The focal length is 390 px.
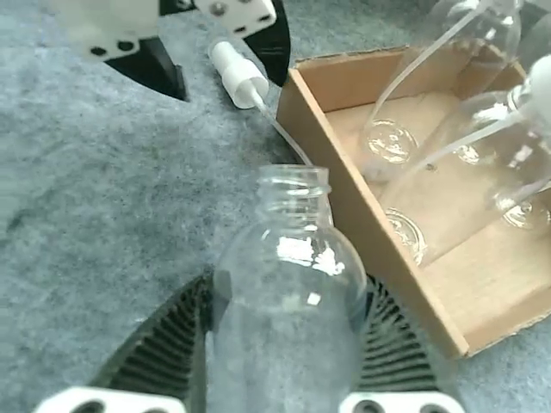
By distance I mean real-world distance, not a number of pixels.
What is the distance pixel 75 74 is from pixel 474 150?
0.208 metres

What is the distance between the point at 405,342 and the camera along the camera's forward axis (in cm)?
9.2

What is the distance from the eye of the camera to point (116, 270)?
6.71 inches

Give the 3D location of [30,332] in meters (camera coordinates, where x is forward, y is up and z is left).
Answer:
(0.151, -0.049, 0.099)

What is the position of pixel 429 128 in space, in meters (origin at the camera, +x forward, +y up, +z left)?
(0.262, 0.053, -0.097)

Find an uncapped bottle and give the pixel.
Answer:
[288, 285]

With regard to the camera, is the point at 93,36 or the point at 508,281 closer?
the point at 93,36

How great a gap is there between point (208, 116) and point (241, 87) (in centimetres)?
2.5

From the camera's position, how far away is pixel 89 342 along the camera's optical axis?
0.506 feet

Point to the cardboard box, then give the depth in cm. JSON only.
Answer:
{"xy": [349, 198], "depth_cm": 18.0}

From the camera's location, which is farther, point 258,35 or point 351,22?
point 351,22

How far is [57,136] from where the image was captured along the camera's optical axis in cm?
19.5

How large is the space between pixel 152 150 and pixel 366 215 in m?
0.115

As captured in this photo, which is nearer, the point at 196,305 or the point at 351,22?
the point at 196,305

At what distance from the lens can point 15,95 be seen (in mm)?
201

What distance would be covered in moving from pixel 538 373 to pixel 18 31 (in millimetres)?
338

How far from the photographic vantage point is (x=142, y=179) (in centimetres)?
19.4

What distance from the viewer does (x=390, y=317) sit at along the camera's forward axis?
10.2 cm

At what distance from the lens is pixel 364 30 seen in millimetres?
303
